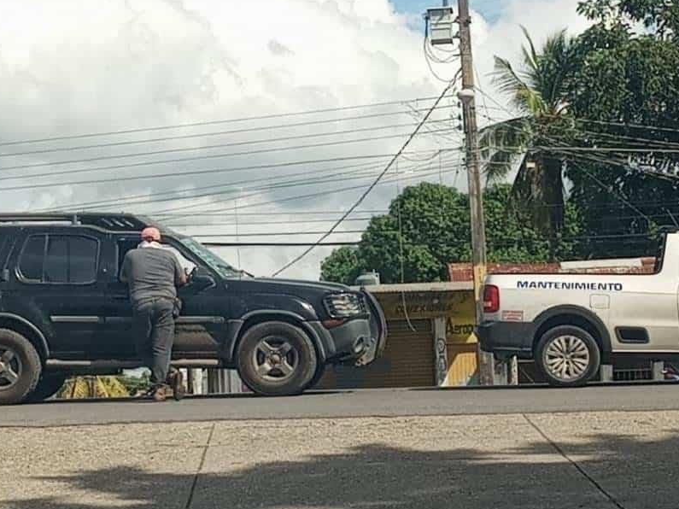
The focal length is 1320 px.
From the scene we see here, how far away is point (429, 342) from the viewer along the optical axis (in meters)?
35.3

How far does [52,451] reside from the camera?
33.5ft

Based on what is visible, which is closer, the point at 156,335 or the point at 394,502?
the point at 394,502

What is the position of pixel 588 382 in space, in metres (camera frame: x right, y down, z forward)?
(2.90, 1.48, 15.33)

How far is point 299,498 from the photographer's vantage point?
27.6 ft

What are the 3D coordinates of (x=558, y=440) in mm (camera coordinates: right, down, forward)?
(1721, 1462, 10371)

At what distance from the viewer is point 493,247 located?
57742 mm

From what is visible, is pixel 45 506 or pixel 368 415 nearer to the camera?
pixel 45 506

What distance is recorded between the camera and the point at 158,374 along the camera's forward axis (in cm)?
1354

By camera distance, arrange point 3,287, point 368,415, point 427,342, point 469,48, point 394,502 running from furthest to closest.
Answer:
point 427,342 → point 469,48 → point 3,287 → point 368,415 → point 394,502

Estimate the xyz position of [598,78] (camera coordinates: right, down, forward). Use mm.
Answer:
(7226, -4900, 36867)

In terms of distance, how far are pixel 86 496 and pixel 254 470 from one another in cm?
129

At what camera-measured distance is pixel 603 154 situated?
37.5m

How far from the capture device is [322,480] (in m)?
8.97

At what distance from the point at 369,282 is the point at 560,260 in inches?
660

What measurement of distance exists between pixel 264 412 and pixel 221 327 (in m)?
1.89

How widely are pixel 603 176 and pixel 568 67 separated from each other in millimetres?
4354

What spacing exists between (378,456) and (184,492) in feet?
5.66

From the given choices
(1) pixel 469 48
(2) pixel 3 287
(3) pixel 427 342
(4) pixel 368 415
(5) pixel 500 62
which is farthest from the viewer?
(5) pixel 500 62

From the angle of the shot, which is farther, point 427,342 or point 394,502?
point 427,342

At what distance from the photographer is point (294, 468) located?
30.9ft

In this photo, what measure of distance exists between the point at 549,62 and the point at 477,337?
94.7ft

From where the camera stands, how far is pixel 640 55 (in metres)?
36.5
